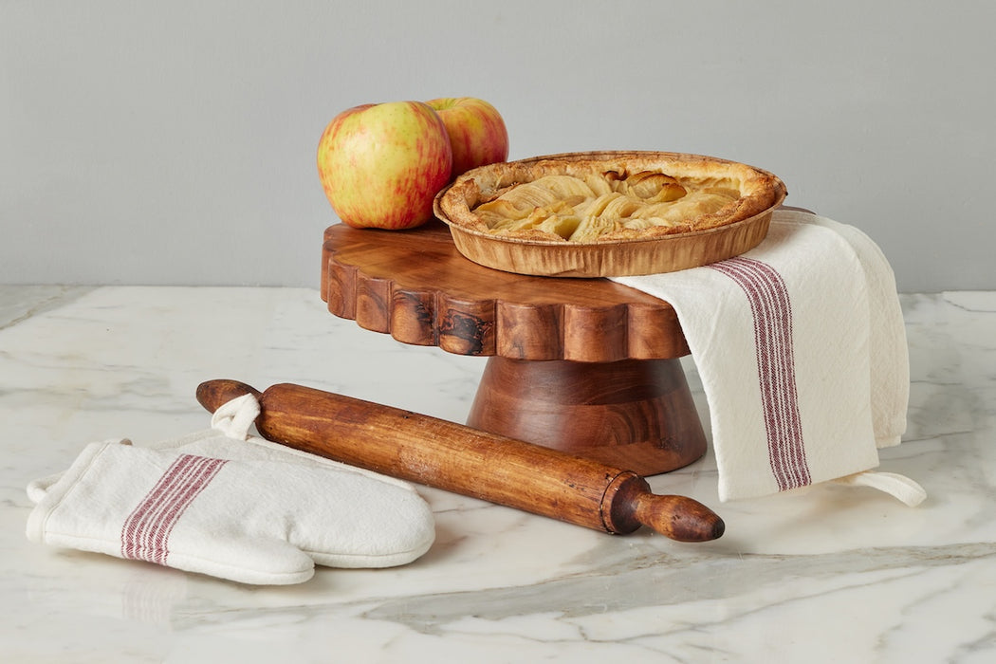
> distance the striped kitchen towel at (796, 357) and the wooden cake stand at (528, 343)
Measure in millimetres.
Approximately 169 mm.
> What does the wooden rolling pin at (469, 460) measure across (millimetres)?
Approximately 42 mm.
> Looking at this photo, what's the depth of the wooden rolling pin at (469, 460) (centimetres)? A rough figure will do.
Approximately 122 cm.
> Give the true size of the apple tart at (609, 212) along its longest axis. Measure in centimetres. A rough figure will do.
Approximately 22 cm.
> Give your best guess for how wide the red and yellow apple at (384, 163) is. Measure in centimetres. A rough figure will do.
Approximately 9 cm.
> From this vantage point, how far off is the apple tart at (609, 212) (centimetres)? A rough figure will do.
Approximately 122 cm.
